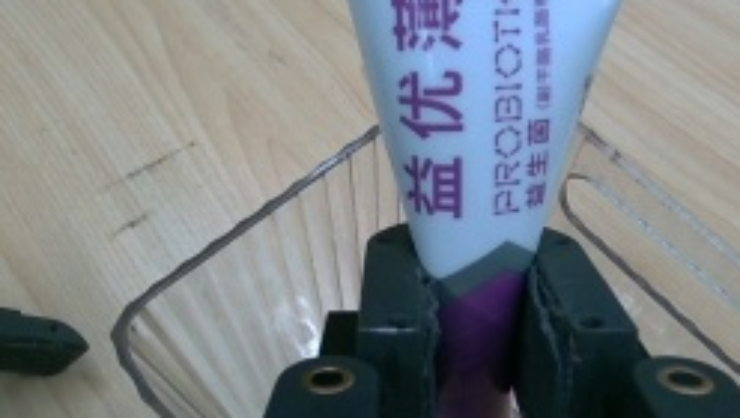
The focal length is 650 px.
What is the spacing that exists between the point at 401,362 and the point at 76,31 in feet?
0.928

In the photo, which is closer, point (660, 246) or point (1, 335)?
point (1, 335)

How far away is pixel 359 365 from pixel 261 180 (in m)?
0.192

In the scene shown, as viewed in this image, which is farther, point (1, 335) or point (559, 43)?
point (1, 335)

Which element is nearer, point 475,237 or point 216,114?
point 475,237

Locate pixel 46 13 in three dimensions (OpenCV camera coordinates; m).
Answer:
(-0.148, -0.089, 0.310)

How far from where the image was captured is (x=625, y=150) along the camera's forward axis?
266 mm

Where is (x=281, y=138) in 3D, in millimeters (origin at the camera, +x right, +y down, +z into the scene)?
(-35, -28, 268)

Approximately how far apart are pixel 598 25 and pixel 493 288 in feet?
0.118

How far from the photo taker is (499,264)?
8.7 cm

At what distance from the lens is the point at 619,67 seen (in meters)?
0.293

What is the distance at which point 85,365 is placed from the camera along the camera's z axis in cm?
21.8

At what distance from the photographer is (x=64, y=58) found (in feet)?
0.965

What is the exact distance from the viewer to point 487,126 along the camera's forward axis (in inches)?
3.08

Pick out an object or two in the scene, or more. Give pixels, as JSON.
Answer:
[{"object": "clear ribbed plastic container", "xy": [228, 249]}]

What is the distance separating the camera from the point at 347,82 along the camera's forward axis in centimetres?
28.6

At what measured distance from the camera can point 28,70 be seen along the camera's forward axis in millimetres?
290

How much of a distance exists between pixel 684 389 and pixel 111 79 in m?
0.275
